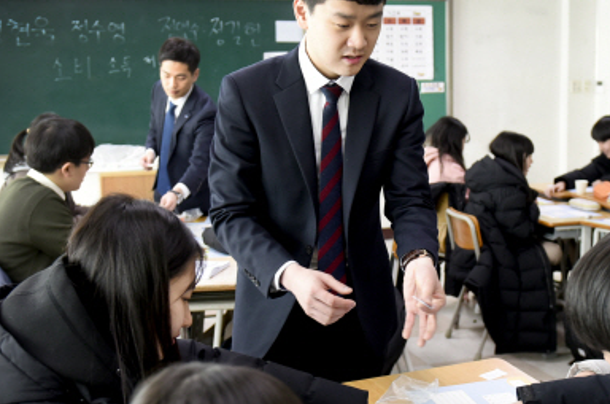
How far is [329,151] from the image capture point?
1585mm

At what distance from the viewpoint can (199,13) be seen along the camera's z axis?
19.2ft

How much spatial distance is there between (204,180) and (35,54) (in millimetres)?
2506

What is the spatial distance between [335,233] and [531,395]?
0.54 metres

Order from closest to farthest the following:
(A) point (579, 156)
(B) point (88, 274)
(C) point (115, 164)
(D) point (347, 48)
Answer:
(B) point (88, 274) < (D) point (347, 48) < (C) point (115, 164) < (A) point (579, 156)

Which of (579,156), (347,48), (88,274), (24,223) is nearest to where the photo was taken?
(88,274)

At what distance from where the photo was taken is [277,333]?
5.17 feet

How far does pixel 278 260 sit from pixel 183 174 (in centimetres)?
250

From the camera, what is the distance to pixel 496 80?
657 cm

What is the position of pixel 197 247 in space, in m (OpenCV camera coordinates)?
(-0.17, 0.07, 1.22)

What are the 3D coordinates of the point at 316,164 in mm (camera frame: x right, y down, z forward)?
(27, -80, 1586)

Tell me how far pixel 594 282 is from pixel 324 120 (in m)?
0.80

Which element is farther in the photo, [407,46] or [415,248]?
[407,46]

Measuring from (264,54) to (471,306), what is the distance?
2.65 metres

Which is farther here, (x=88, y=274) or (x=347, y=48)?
(x=347, y=48)

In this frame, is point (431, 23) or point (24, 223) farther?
point (431, 23)

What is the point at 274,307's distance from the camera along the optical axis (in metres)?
1.59

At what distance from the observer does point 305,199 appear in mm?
1574

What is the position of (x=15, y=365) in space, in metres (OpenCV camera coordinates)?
(-0.38, 0.22, 1.03)

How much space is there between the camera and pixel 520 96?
666 centimetres

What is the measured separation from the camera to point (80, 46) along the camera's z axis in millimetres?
5655

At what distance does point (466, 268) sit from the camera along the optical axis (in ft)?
12.9

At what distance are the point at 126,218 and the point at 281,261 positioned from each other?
15.5 inches
